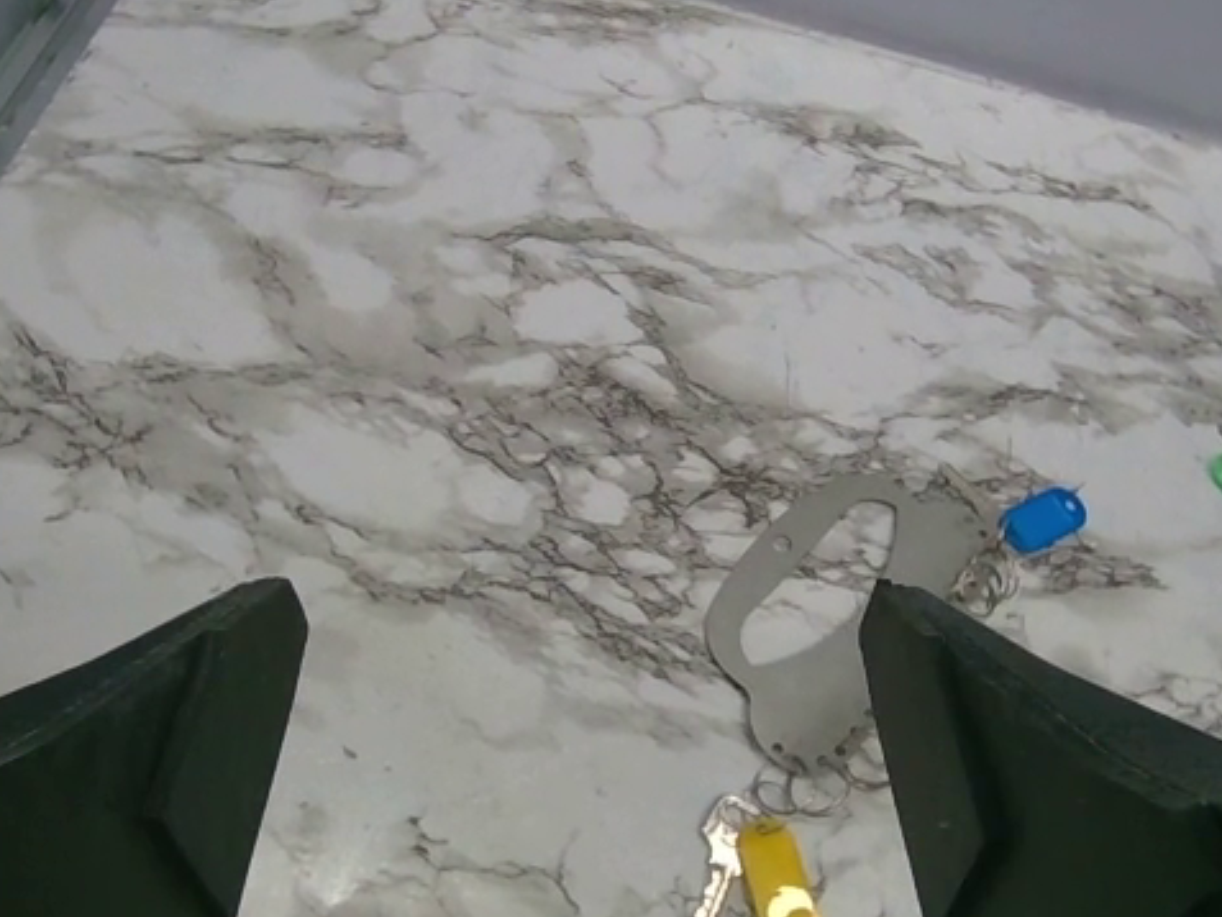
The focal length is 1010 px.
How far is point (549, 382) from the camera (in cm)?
44.5
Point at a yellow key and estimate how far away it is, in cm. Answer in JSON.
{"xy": [774, 872], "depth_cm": 35.3}
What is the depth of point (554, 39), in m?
0.562
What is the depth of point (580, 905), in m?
0.341
